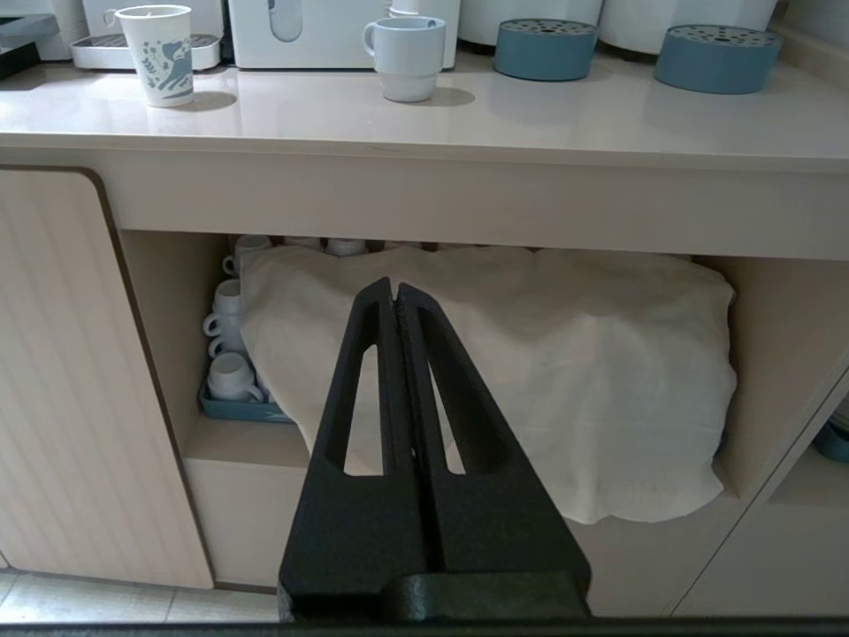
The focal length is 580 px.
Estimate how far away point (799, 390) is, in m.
0.71
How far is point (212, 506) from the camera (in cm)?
93.9
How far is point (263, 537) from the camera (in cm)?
98.5
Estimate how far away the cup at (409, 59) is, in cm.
61.4
